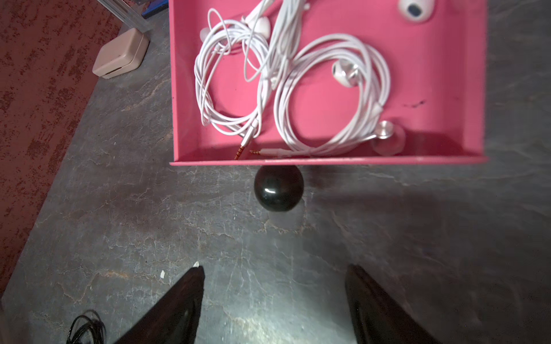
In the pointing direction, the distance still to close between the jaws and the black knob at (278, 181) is 1.3 in.
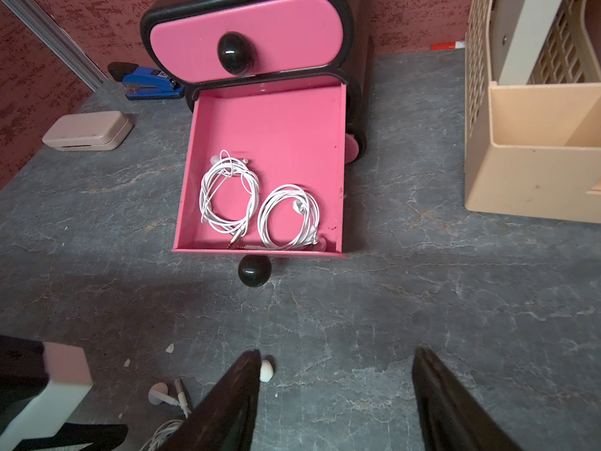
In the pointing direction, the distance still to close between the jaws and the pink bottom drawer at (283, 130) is 9.0 in.
